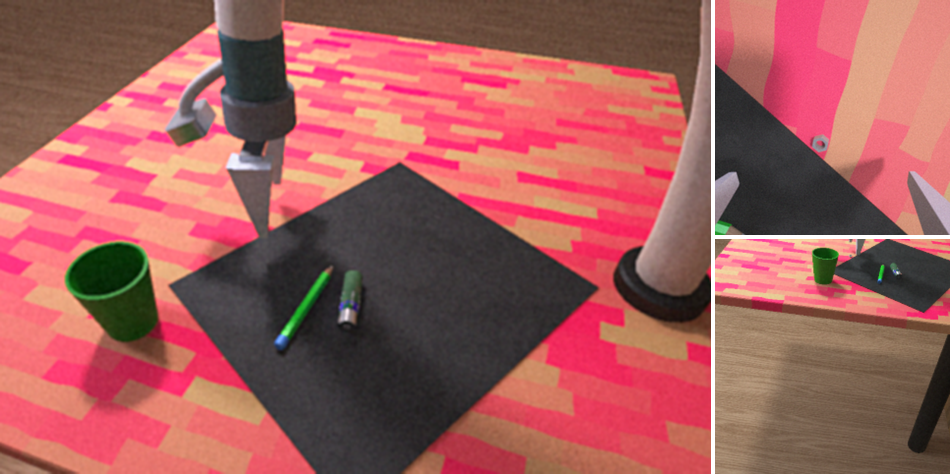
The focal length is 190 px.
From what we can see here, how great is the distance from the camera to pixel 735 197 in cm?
15.3

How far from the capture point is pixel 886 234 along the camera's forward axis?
15.1 centimetres

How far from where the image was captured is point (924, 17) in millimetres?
97

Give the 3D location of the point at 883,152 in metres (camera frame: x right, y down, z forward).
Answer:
(0.035, 0.024, 0.127)

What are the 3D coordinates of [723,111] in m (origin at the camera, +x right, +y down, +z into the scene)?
(-0.068, -0.004, 0.127)

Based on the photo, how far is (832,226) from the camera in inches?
6.04

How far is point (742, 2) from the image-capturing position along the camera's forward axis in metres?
0.10

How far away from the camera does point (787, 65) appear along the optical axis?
4.49 inches

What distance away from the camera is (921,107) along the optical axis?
0.11 m

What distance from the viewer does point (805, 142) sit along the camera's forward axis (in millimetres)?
131

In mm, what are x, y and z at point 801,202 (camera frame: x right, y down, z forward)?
(-23, 65, 147)

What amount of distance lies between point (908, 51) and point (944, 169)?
8.4cm

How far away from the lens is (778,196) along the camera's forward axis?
14.8 cm
